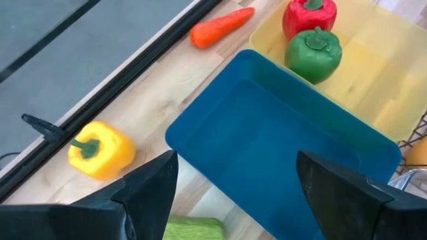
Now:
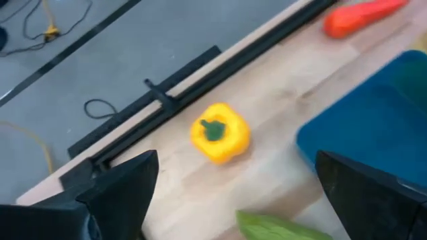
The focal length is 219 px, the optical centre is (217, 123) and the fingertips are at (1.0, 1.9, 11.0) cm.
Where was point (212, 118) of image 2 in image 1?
[87, 137]
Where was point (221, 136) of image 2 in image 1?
[95, 152]
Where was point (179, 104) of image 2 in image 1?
[65, 133]
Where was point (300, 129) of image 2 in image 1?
[169, 130]
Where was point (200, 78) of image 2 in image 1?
[83, 104]
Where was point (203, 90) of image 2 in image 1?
[89, 115]
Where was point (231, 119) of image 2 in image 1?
[105, 134]
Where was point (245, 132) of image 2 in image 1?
[121, 143]
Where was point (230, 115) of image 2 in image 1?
[105, 131]
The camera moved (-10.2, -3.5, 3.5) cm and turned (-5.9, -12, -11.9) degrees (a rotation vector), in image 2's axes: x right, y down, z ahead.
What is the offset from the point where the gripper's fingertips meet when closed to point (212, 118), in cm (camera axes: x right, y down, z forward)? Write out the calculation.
In image 1: (87, 137)
Lens distortion: small
Without the rotation = (87, 137) rotated by (5.9, 12, 11.9) degrees = (144, 94)
Disparity in x = 144 - 212 = -68 px
Pixels from centre = 144 - 217 = -73 px
Depth = (focal length * move right - pixels from centre * move ahead) / disparity = (219 * (-10.2) - (-73) * 3.5) / (-68) = (-2233.8 - (-255.5)) / (-68) = -1978.3 / (-68) = 29.1 cm
Right of the camera = (x - centre x) * depth / focal length = (212 - 217) * 29.1 / 219 = -0.7 cm
Down from the camera = (y - centre y) * depth / focal length = (118 - 123) * 29.1 / 219 = -0.7 cm
Offset = (right, down, depth) - fingertips = (-0.7, -0.7, 29.1) - (1.0, 1.9, 11.0) = (-1.7, -2.6, 18.1) cm
Between the fingers? no
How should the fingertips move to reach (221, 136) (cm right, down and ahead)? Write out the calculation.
In image 1: (95, 152)
Lens distortion: small
Without the rotation = (95, 152) rotated by (5.9, 12, 11.9) degrees = (149, 109)
Disparity in x = 149 - 221 = -72 px
Pixels from centre = 149 - 217 = -68 px
Depth = (focal length * move right - pixels from centre * move ahead) / disparity = (219 * (-10.2) - (-68) * 3.5) / (-72) = (-2233.8 - (-238)) / (-72) = -1995.8 / (-72) = 27.7 cm
Right of the camera = (x - centre x) * depth / focal length = (221 - 217) * 27.7 / 219 = 0.5 cm
Down from the camera = (y - centre y) * depth / focal length = (136 - 123) * 27.7 / 219 = 1.6 cm
Offset = (right, down, depth) - fingertips = (0.5, 1.6, 27.7) - (1.0, 1.9, 11.0) = (-0.5, -0.3, 16.7) cm
Between the fingers? no
